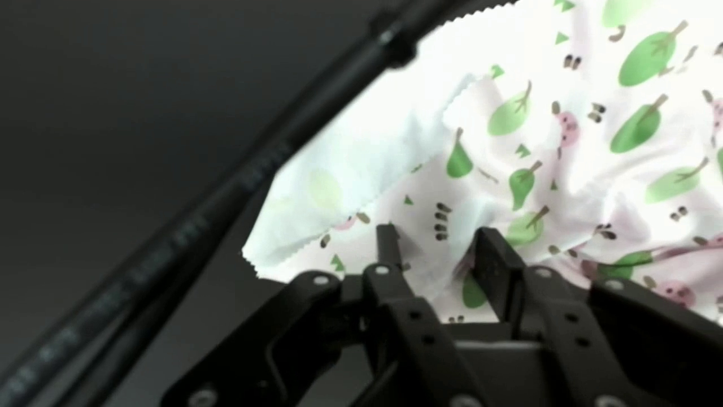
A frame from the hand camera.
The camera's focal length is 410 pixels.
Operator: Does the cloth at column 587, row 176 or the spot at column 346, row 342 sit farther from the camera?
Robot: The cloth at column 587, row 176, it's more distant.
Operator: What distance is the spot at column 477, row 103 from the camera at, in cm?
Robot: Looks like 15.0 cm.
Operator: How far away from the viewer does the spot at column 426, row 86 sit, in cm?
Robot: It's 15.2 cm away.
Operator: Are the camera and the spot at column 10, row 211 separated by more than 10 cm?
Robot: yep
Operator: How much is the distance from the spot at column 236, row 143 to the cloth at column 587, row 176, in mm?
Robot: 138 mm
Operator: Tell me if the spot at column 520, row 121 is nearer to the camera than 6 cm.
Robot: nope
